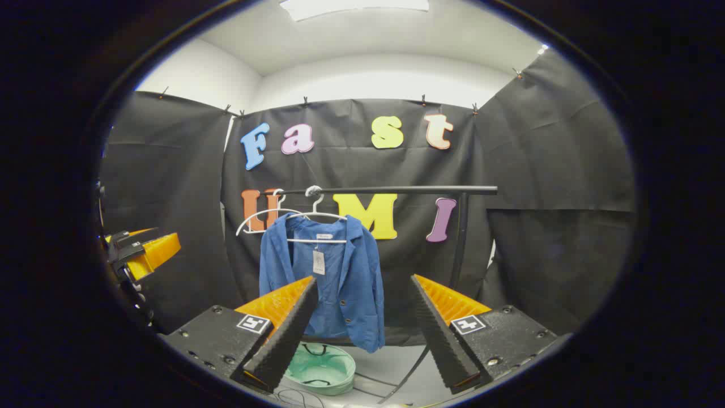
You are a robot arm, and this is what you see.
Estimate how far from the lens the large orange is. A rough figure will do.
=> No large orange in view, so I can't say.
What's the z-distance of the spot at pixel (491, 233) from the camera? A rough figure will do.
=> About 844 millimeters.
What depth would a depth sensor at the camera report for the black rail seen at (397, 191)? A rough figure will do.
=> It's about 380 millimeters away.
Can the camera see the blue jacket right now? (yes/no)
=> Yes
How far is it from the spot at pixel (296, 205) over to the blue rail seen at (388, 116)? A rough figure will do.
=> I don't see any blue rail in this image.
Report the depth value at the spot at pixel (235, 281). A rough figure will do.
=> Estimated at 998 millimeters.
